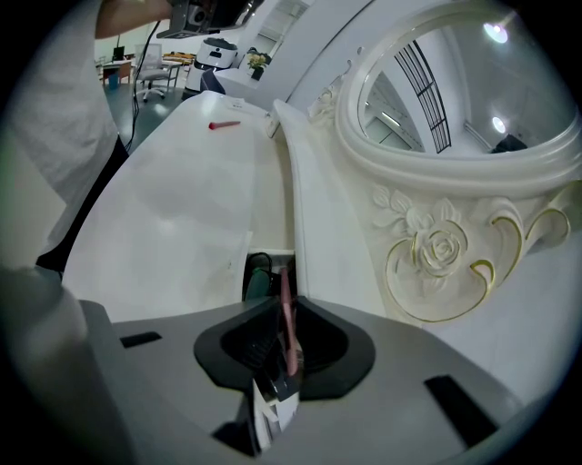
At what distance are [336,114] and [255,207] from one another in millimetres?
322

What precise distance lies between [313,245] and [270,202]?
15.4 cm

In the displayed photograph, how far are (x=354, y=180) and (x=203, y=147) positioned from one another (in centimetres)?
32.0

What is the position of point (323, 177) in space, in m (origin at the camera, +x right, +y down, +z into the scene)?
(0.059, -0.099, 0.244)

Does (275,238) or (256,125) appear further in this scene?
(256,125)

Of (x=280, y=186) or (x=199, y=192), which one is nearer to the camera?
(x=199, y=192)

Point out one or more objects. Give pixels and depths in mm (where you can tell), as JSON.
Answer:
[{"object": "red stick", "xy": [223, 124], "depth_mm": 297}, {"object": "open drawer", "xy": [257, 273]}, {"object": "thin pink makeup pencil", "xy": [286, 319]}]

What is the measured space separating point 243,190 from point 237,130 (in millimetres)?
235

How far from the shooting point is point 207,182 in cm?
20.8

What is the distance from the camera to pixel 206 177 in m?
0.211

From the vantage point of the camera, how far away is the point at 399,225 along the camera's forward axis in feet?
0.543

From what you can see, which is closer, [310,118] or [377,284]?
[377,284]

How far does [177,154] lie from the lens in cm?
19.5

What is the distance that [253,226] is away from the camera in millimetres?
219

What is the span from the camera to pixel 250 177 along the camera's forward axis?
0.879 ft

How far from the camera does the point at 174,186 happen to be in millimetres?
171

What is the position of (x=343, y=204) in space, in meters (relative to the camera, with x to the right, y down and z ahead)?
(0.092, -0.046, 0.235)

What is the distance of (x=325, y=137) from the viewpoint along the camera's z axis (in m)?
0.337
